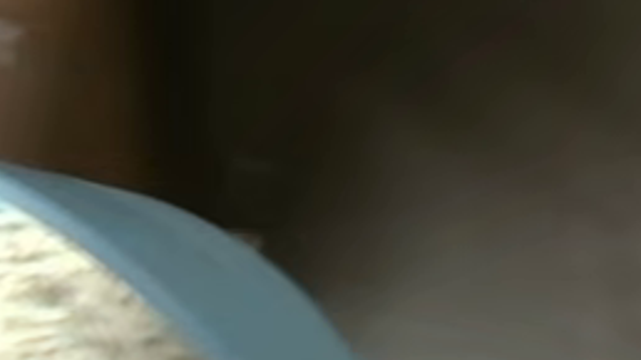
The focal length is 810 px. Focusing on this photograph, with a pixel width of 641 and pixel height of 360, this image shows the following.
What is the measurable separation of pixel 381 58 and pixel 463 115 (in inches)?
0.95

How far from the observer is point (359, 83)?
20.1 centimetres

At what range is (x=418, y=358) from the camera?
19.8cm

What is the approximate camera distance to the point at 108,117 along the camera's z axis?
0.211 metres

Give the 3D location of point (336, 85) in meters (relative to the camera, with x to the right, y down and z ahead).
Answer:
(0.004, -0.022, 0.202)

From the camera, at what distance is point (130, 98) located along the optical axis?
8.27 inches

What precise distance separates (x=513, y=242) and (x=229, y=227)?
0.231 feet

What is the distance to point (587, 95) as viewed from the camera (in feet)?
0.633

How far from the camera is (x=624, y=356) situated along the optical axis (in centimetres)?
19.1

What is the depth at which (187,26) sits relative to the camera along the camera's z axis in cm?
20.8

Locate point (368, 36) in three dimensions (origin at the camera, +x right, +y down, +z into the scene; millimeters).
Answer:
(12, -34, 201)

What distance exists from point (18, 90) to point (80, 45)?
20 millimetres

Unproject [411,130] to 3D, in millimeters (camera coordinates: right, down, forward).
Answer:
(23, -12, 199)

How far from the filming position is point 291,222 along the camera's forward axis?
0.203 meters

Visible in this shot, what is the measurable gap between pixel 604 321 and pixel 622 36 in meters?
0.069

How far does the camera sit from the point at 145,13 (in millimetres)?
210

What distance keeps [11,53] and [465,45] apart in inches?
4.51

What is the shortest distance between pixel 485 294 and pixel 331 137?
0.054m
